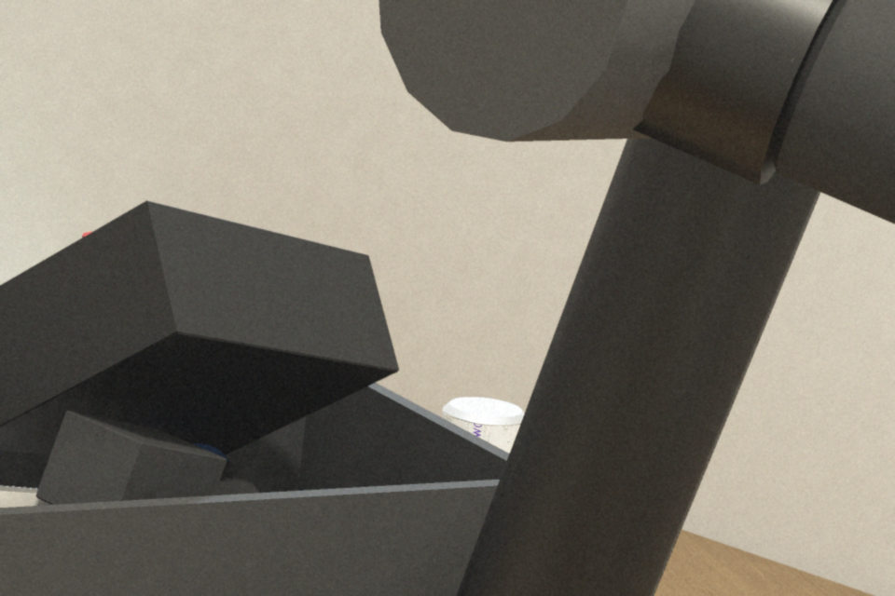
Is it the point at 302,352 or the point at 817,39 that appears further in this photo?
the point at 302,352

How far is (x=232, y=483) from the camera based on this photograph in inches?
41.60

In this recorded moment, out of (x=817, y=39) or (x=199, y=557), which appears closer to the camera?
(x=817, y=39)

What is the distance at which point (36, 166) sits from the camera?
606.4 centimetres

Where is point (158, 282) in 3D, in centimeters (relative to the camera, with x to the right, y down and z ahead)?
(-13.2, -0.7, 95.3)

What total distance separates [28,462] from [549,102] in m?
0.630

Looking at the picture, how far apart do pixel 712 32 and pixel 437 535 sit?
17.50 inches

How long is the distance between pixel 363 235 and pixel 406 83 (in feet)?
15.137

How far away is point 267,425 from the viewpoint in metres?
1.109

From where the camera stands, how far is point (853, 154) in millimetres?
590

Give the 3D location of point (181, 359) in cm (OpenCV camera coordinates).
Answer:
(-12.5, 2.9, 97.8)

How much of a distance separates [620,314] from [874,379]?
12.029 ft

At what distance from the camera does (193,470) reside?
3.291 ft

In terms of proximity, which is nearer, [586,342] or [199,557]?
[586,342]

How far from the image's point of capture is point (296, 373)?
1.041 m

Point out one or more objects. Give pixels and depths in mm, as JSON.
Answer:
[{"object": "box", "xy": [186, 331], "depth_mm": 948}]

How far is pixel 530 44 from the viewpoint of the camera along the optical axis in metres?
0.589

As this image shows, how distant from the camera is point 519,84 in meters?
0.593
